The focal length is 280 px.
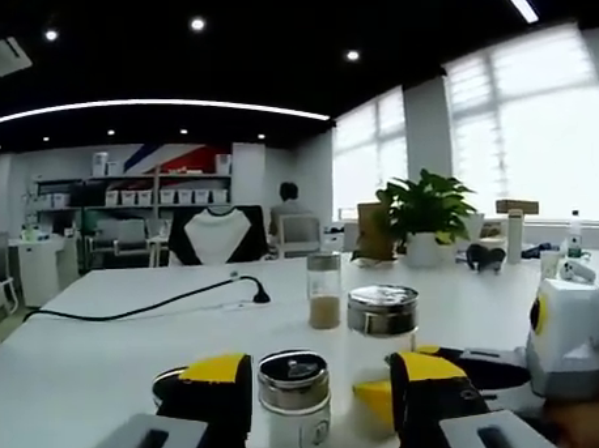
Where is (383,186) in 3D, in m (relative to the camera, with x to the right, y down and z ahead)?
(1.092, -0.502, 3.445)

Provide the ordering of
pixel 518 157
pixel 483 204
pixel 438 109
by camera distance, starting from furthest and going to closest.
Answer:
pixel 438 109
pixel 483 204
pixel 518 157

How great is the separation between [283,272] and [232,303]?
0.383 meters

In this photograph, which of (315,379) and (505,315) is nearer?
(315,379)

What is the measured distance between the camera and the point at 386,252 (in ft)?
3.636

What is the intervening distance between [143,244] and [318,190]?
126.00 inches

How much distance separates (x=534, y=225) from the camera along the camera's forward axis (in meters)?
1.625

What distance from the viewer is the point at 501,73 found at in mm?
1770

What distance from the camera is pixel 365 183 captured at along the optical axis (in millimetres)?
3800

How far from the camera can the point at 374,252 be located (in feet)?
3.732

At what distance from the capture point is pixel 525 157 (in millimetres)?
1704

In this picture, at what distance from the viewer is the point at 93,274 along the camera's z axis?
793 millimetres

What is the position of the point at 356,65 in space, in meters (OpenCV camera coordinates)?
(0.702, -2.094, 3.139)

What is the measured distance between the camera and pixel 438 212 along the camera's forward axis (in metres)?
0.878

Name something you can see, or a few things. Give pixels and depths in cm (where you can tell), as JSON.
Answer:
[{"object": "potted plant", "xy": [425, 212], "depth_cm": 90.5}, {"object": "small steel-lidded jar", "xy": [293, 408], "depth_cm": 13.2}, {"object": "black cable", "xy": [145, 307]}]

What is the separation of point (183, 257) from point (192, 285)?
494 millimetres

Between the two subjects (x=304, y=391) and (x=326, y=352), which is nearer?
(x=304, y=391)

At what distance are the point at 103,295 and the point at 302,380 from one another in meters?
0.662
